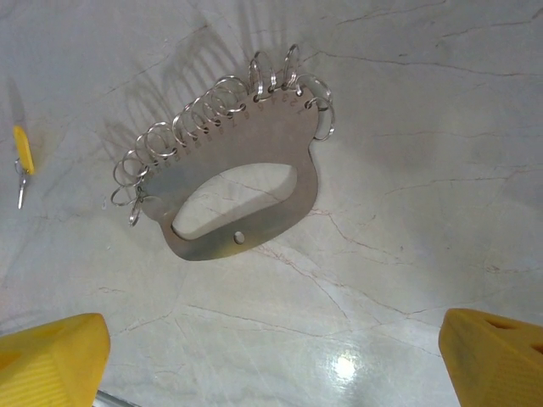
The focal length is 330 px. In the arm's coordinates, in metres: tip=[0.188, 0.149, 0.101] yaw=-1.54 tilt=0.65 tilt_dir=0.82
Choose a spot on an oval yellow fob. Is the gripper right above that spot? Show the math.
Oval yellow fob: at (21, 140)
Spot straight below the gripper: (356, 268)
Gap right in the image ≈ -0.302 m
Gap up in the image ≈ 0.094 m
Image right, in the arm's axes = (cos(yaw), sin(yaw)) = (cos(-1.54), sin(-1.54)) = (0.031, -1.000)
Image up, in the arm's axes = (-sin(yaw), cos(yaw)) = (1.000, 0.031)
Move = gap right · image right + gap up · image up = -0.302 · (0.031, -1.000) + 0.094 · (1.000, 0.031) = (0.085, 0.305) m
Target = tip + move = (0.188, 0.149) + (0.085, 0.305) = (0.273, 0.454) m
Distance to move = √(0.085² + 0.305²) = 0.317 m
Lined up (within 0.02 m)? 0.317 ≥ 0.02, so no
